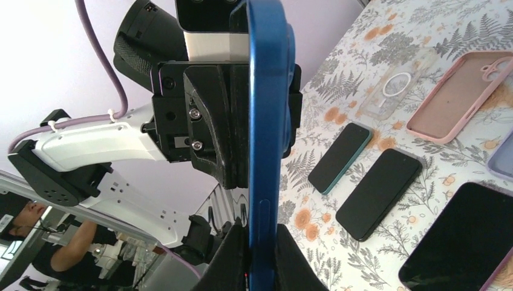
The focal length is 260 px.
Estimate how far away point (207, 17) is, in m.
0.152
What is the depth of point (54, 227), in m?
0.899
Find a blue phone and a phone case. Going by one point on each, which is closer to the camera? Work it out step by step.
Blue phone: at (346, 148), depth ≈ 49.5 cm
Phone case: at (481, 69), depth ≈ 37.2 cm
Depths: 37.2 < 49.5
Closer to the camera: phone case
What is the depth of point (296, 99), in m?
0.193
